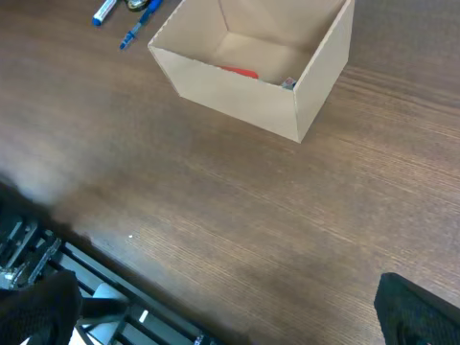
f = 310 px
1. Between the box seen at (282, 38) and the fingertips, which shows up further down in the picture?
The fingertips.
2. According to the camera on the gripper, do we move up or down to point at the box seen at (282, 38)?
Up.
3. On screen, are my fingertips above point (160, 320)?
Yes.
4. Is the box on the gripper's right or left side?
Right.
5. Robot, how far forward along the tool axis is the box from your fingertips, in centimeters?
40.0 centimeters.
